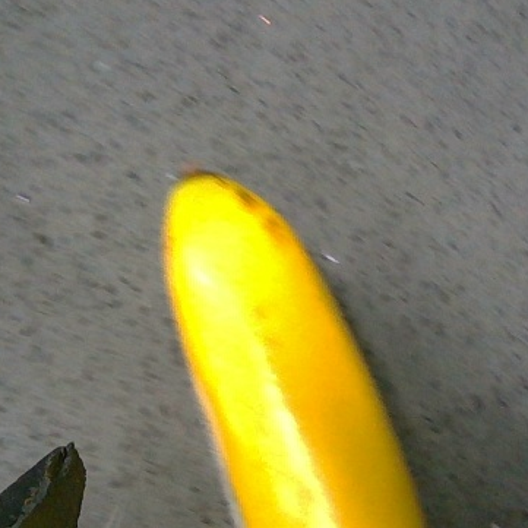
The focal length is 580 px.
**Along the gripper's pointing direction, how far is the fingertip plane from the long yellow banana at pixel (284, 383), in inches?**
0.8 inches.

